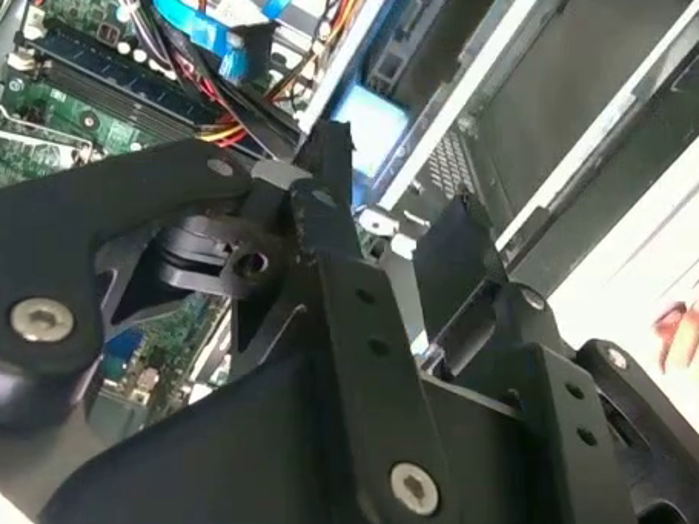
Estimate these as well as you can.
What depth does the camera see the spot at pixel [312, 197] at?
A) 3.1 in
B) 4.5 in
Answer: B) 4.5 in
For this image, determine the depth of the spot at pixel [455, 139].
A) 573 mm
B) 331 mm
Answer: B) 331 mm
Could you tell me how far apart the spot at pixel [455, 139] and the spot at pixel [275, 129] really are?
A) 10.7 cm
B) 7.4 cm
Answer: A) 10.7 cm
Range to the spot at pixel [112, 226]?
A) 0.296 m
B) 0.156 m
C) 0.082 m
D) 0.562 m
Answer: C) 0.082 m
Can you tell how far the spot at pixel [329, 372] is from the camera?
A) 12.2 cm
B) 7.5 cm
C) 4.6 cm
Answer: B) 7.5 cm
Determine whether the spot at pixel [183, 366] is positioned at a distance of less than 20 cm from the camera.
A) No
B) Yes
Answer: A) No
